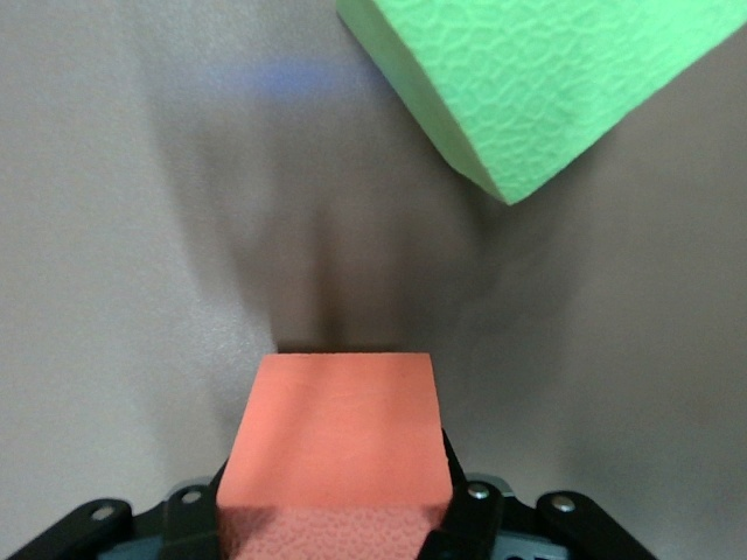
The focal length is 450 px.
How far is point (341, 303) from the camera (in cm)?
16.9
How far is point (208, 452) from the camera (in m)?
0.190
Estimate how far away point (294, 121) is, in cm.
14.1
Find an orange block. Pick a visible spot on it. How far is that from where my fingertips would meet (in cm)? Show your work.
Where the fingertips would meet: at (346, 446), depth ≈ 16.4 cm
Orange block: at (335, 473), depth ≈ 11.0 cm
Ahead = object depth − fingertip depth = 11.0 − 16.4 = -5.4 cm
Right of the fingertips ≈ 0.1 cm
Down from the fingertips ≈ -1.3 cm
Distance = √(ahead² + right² + down²) = √((-5.4)² + 0.1² + (-1.3)²) = 5.6 cm
